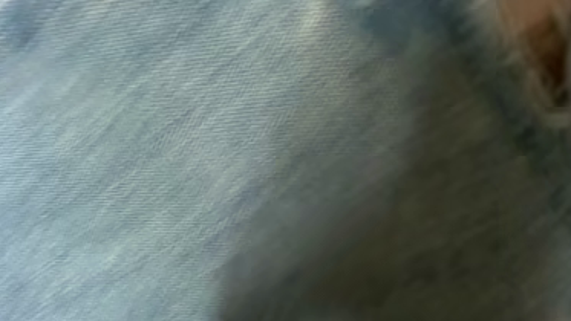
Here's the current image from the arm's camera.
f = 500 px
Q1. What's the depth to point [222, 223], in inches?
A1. Point [222, 223] sits about 3.9 in away.

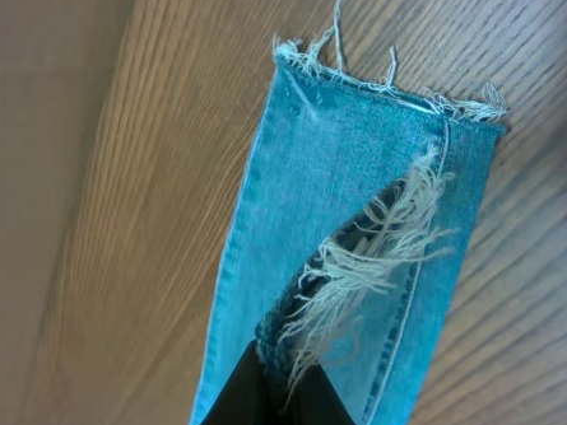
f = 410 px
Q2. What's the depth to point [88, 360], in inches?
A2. Point [88, 360] sits about 19.9 in away.

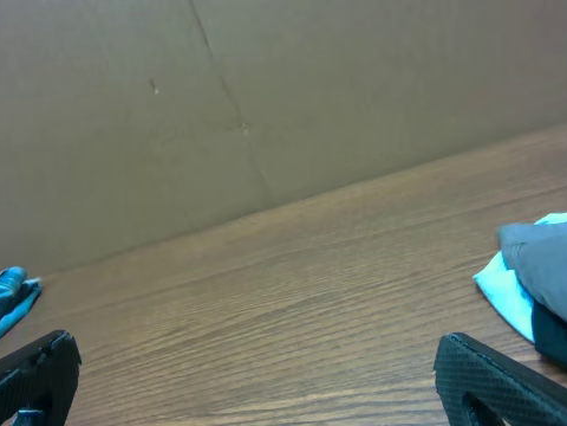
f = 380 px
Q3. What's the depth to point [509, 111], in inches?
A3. Point [509, 111] sits about 23.1 in away.

